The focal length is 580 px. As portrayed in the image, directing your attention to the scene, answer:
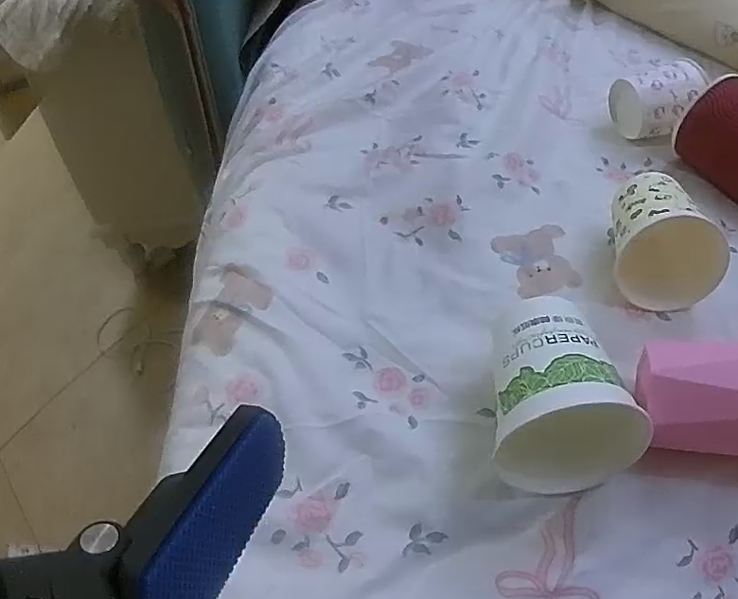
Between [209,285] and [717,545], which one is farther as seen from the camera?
[209,285]

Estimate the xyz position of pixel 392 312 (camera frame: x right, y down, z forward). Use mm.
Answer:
(14, 8, 345)

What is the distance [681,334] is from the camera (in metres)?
0.306

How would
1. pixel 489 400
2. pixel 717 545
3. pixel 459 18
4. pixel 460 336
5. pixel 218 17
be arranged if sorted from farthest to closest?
pixel 459 18
pixel 218 17
pixel 460 336
pixel 489 400
pixel 717 545

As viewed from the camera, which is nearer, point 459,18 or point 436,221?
point 436,221

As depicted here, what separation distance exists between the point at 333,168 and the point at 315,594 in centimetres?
29.4

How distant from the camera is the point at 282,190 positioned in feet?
1.336

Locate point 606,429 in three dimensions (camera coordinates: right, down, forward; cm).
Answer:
(10.0, 5.8, 23.3)

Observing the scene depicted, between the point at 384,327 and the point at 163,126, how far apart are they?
0.568 meters

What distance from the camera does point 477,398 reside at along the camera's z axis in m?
0.304

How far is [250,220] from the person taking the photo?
1.275 feet

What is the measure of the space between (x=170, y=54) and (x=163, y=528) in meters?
0.484

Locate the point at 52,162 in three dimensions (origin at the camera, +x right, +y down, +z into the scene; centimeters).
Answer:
(-90.3, -34.0, 141.7)

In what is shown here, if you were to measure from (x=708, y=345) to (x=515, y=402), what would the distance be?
4.05 inches

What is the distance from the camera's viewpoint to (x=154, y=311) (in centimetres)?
101.2

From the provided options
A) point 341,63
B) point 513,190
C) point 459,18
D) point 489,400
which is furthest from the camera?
point 459,18

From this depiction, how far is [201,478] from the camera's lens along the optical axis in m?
0.096

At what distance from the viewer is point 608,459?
24.7 centimetres

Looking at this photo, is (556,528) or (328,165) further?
(328,165)

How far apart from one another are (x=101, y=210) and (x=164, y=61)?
1.769 ft

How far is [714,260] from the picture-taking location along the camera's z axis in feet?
0.952

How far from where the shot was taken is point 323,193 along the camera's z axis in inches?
16.09

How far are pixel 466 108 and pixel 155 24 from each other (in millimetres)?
289
